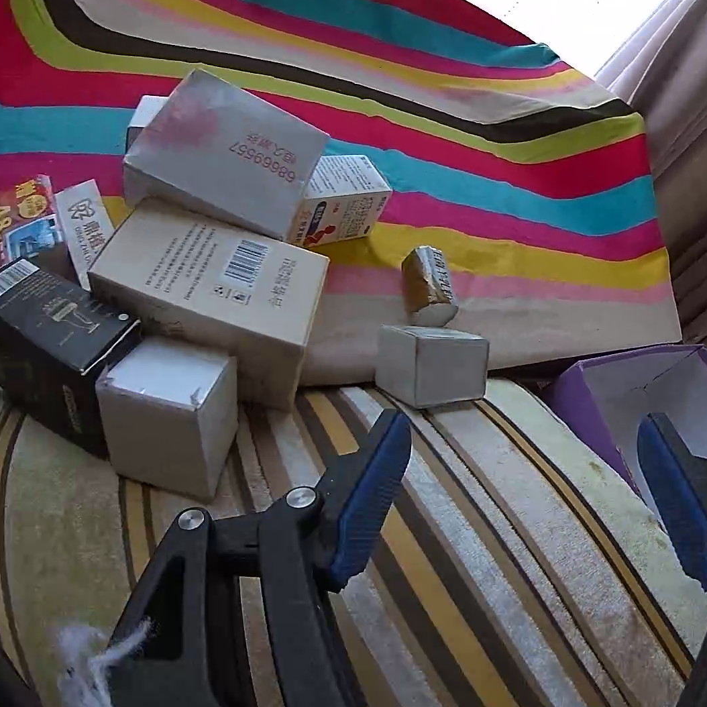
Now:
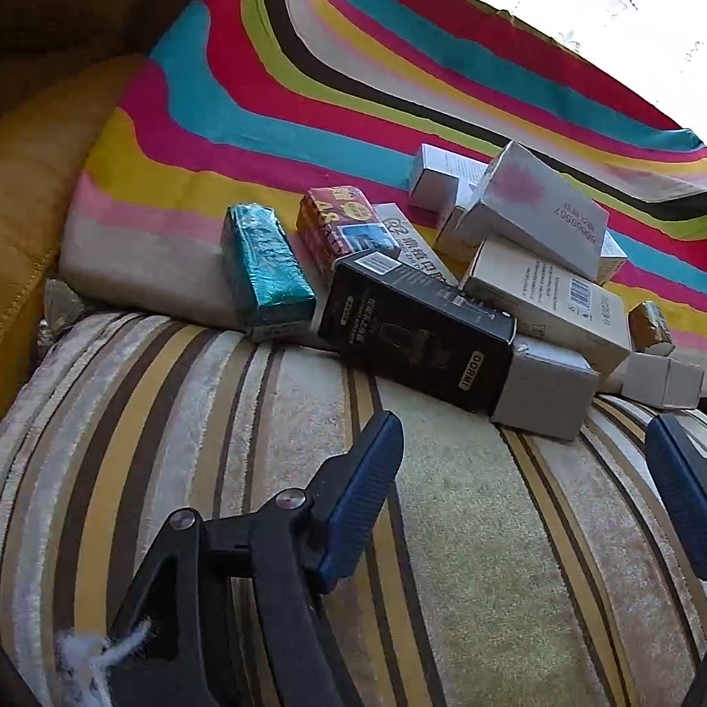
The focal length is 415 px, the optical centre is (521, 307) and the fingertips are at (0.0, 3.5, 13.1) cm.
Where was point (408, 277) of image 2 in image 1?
[27, 289]
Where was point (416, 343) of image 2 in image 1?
[27, 376]
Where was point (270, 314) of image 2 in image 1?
out of view
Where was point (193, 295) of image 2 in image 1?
out of view
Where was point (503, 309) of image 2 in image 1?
[123, 309]
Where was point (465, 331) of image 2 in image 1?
[48, 359]
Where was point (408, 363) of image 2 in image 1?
[29, 402]
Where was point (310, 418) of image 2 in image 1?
out of view
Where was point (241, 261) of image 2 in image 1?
out of view
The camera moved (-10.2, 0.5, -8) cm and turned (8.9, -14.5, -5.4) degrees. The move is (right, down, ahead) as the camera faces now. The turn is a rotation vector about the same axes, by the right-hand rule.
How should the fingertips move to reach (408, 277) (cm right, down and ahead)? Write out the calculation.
In image 1: (27, 289)
Lens distortion: too large to triangulate
Estimated depth: about 18.6 cm
Right of the camera = (x - centre x) * depth / focal length = (408 - 521) * 18.6 / 415 = -5.1 cm
Down from the camera = (y - centre y) * depth / focal length = (277 - 307) * 18.6 / 415 = -1.3 cm
Offset = (right, down, depth) - fingertips = (-5.1, -1.3, 18.6) - (0.0, 3.5, 13.1) = (-5.1, -4.8, 5.5) cm
Between the fingers? no
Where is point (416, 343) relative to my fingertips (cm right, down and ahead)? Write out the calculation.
In image 1: (27, 376)
Lens distortion: too large to triangulate
Estimated depth: about 17.4 cm
Right of the camera = (x - centre x) * depth / focal length = (416 - 521) * 17.4 / 415 = -4.4 cm
Down from the camera = (y - centre y) * depth / focal length = (343 - 307) * 17.4 / 415 = 1.5 cm
Offset = (right, down, depth) - fingertips = (-4.4, 1.5, 17.4) - (0.0, 3.5, 13.1) = (-4.4, -2.0, 4.3) cm
Between the fingers? no
